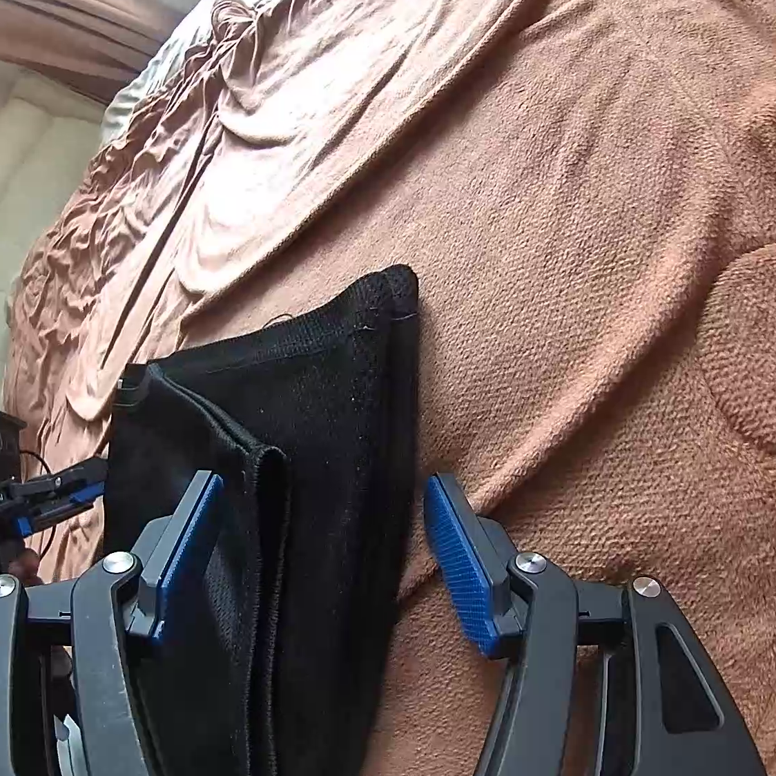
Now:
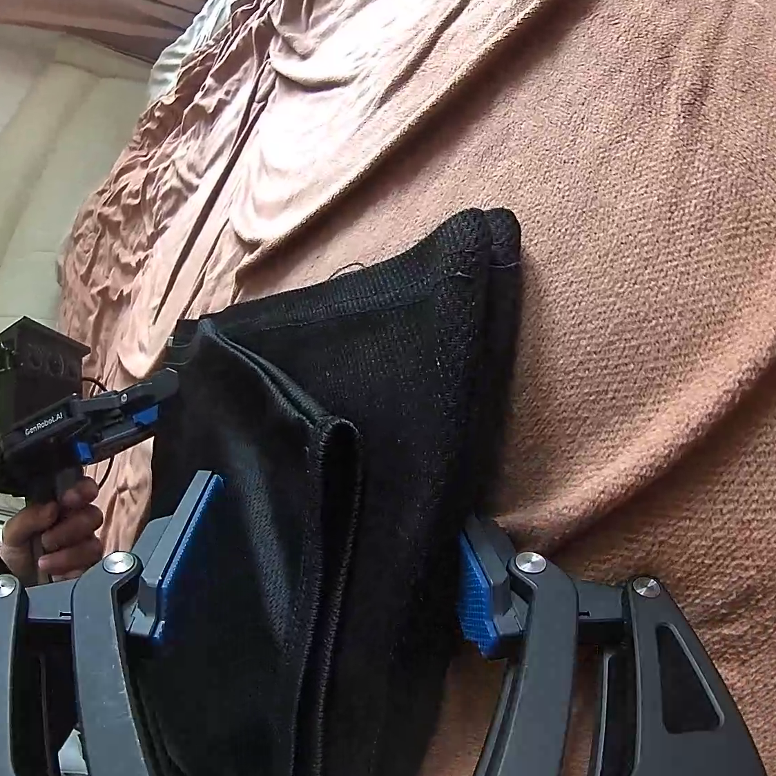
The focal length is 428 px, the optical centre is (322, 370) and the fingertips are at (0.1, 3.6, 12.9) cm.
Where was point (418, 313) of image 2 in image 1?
[335, 357]
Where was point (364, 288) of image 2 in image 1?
[291, 336]
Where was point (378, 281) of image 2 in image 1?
[302, 330]
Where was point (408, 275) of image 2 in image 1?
[326, 325]
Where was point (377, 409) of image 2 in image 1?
[304, 438]
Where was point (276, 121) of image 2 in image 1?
[220, 175]
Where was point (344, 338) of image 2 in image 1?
[275, 379]
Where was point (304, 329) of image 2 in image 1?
[241, 372]
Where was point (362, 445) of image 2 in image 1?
[290, 468]
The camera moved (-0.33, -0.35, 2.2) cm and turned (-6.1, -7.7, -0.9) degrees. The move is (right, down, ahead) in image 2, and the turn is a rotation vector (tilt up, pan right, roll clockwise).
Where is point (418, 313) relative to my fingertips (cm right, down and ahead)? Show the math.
Match in image 1: (335, 357)
Lens distortion: too large to triangulate
Estimated depth ≈ 11.0 cm
Right of the camera = (x - centre x) × depth / focal length = (418 - 322) × 11.0 / 428 = 2.5 cm
Down from the camera = (y - centre y) × depth / focal length = (313 - 370) × 11.0 / 428 = -1.5 cm
Offset = (right, down, depth) - fingertips = (2.5, -1.5, 11.0) - (0.1, 3.6, 12.9) = (2.4, -5.1, -1.9) cm
Is that point where the fingertips would close? no
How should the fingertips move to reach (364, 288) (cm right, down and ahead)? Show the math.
Match in image 1: (291, 336)
Lens distortion: too large to triangulate
Estimated depth ≈ 12.7 cm
Right of the camera = (x - centre x) × depth / focal length = (364 - 322) × 12.7 / 428 = 1.2 cm
Down from the camera = (y - centre y) × depth / focal length = (288 - 370) × 12.7 / 428 = -2.4 cm
Offset = (right, down, depth) - fingertips = (1.2, -2.4, 12.7) - (0.1, 3.6, 12.9) = (1.1, -6.0, -0.2) cm
Is that point where the fingertips would close? no
